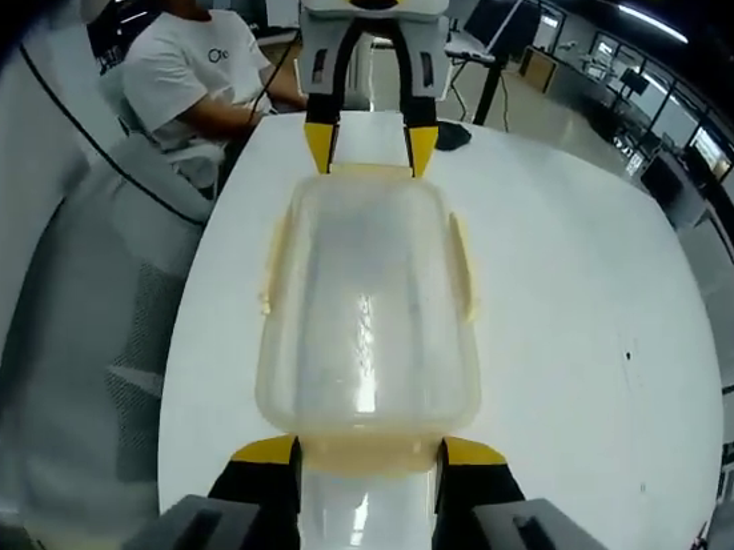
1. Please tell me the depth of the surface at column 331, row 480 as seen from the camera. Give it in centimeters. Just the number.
19.2
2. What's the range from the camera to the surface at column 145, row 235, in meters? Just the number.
0.262
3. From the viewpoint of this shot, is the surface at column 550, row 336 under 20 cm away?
Nope.
